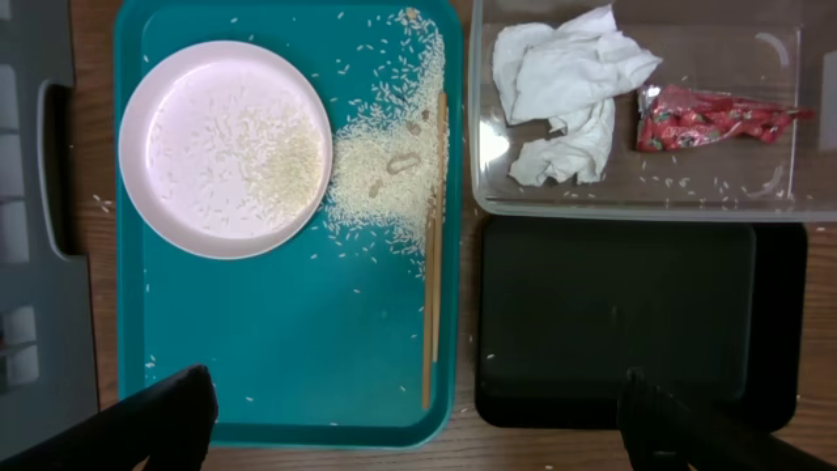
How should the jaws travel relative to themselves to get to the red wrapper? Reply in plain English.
Go 23.2 centimeters to the right, 1.3 centimeters up and 29.0 centimeters forward.
